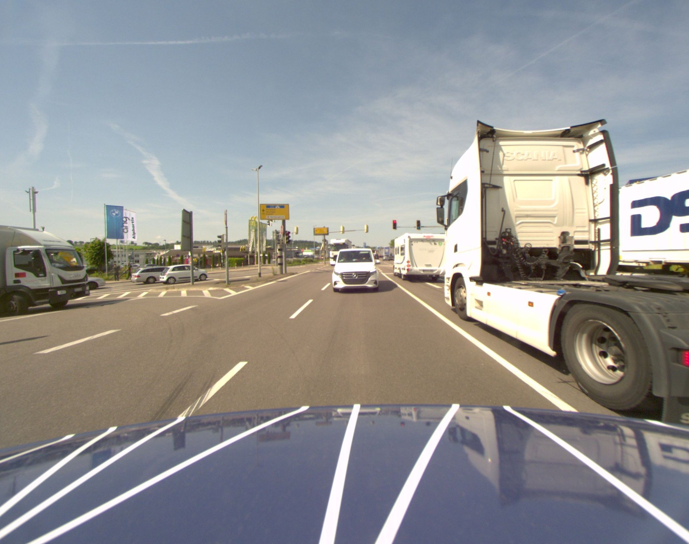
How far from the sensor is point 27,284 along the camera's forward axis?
11996 millimetres

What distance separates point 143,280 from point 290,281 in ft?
48.9

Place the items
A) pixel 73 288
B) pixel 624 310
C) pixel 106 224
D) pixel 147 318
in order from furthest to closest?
1. pixel 106 224
2. pixel 73 288
3. pixel 147 318
4. pixel 624 310

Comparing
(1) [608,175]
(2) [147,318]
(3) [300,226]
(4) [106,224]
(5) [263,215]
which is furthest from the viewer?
(3) [300,226]

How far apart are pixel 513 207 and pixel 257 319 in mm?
6758

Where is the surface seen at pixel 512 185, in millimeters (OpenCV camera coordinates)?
(3303, -1697, 5491)

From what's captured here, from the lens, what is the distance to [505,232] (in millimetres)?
5475

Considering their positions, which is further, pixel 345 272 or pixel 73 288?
pixel 73 288

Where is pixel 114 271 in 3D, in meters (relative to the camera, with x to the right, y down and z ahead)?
(-25.90, -0.13, 34.34)

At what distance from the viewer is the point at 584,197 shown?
5469 millimetres

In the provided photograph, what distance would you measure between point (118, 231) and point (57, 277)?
2407cm

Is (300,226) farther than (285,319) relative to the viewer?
Yes

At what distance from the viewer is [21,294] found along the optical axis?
12.7 metres

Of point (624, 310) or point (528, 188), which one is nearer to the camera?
point (624, 310)

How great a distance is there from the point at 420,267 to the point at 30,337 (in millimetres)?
14009

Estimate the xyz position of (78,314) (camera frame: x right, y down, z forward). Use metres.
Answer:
(-10.11, 1.59, 11.71)

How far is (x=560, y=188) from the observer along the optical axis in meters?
5.44

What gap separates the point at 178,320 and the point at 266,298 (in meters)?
4.15

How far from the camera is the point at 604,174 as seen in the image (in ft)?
17.1

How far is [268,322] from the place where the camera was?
7592 mm

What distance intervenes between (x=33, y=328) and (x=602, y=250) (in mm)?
14478

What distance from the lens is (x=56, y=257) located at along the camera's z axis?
40.3ft

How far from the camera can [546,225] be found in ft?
17.9
